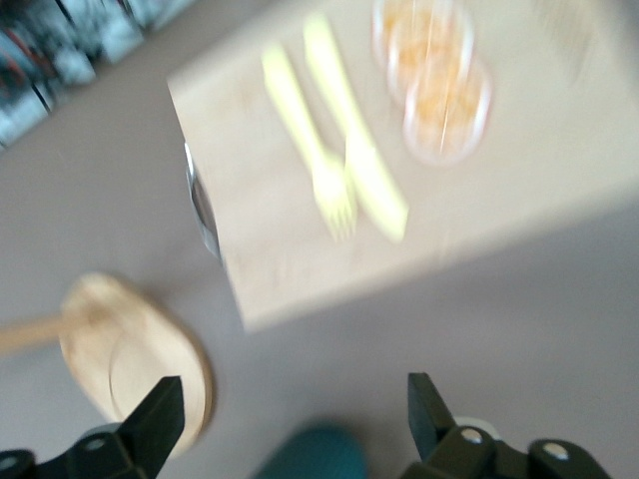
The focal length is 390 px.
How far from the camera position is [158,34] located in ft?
1.239

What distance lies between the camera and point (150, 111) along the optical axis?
1.257 feet

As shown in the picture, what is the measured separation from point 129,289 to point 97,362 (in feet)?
0.309

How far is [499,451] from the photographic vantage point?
100 mm

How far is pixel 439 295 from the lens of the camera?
291 mm

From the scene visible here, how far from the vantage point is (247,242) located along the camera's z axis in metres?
0.340

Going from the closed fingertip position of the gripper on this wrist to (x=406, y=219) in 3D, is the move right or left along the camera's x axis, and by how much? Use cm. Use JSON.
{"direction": "right", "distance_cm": 7.4}

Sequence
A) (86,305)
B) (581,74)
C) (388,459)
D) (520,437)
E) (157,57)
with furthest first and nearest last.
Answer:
(86,305), (157,57), (388,459), (520,437), (581,74)

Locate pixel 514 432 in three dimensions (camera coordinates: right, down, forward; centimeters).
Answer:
(13.9, 13.8, 27.6)

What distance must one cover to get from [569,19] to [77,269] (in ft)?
1.665

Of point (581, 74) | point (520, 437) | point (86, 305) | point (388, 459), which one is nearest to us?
point (581, 74)

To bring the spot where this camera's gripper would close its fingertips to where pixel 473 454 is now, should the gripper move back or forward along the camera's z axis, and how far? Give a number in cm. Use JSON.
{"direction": "back", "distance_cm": 6.7}

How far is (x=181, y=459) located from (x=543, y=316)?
364mm

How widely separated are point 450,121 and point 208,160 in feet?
0.686

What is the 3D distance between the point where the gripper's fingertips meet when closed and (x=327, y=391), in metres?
0.178

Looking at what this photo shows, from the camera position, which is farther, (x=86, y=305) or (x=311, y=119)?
(x=86, y=305)

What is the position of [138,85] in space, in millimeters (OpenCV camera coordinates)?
(-187, -158, 390)

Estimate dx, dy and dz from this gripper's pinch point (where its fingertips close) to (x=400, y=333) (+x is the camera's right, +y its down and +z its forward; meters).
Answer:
(0.073, 0.013, 0.139)

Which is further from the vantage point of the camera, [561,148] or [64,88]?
[64,88]

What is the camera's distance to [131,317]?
0.394 meters

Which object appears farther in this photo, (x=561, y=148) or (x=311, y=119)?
(x=311, y=119)

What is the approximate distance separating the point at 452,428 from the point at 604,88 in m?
0.247

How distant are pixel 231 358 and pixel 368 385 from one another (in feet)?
0.434

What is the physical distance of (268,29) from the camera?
1.065ft

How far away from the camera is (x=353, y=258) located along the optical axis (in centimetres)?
30.7

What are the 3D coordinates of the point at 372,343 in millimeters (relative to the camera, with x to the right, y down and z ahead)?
(41, 83, 311)

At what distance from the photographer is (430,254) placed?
0.288 m
